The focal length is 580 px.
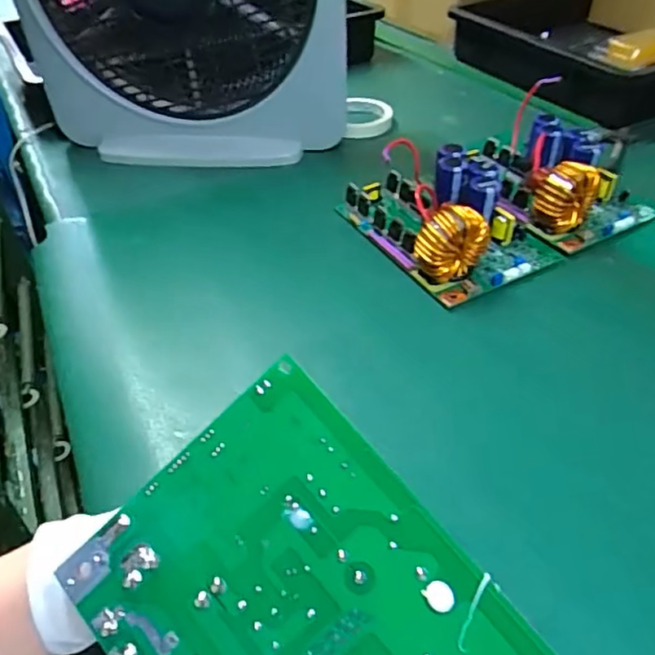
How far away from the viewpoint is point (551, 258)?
1.807 feet

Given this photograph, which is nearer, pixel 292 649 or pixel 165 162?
pixel 292 649

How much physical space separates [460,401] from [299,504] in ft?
0.80

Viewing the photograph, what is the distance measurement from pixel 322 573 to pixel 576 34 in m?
1.07

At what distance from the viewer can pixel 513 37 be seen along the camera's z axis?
0.87 metres

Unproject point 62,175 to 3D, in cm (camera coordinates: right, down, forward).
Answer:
(-32.4, -18.6, 71.1)

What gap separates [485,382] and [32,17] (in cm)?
62.5

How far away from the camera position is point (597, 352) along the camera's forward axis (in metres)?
0.48

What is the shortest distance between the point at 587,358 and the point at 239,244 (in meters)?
0.34

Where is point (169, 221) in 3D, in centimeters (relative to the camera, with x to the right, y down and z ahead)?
(-17.0, -11.3, 62.5)

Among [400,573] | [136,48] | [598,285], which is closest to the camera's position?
[400,573]

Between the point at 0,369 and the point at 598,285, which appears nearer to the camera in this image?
the point at 598,285

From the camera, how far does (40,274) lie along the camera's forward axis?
56.2 cm

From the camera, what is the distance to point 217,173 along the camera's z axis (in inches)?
27.99

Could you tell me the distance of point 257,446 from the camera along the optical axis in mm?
242

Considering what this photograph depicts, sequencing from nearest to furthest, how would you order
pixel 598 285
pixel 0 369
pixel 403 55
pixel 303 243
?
pixel 598 285 < pixel 303 243 < pixel 0 369 < pixel 403 55

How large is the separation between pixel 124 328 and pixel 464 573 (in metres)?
0.37

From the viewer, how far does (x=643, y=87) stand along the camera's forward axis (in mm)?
744

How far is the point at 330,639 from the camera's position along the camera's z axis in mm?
224

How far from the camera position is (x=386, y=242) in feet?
1.89

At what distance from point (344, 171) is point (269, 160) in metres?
0.09

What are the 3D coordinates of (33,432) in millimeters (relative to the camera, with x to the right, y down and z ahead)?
(-436, 156, 865)

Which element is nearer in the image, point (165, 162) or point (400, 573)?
point (400, 573)
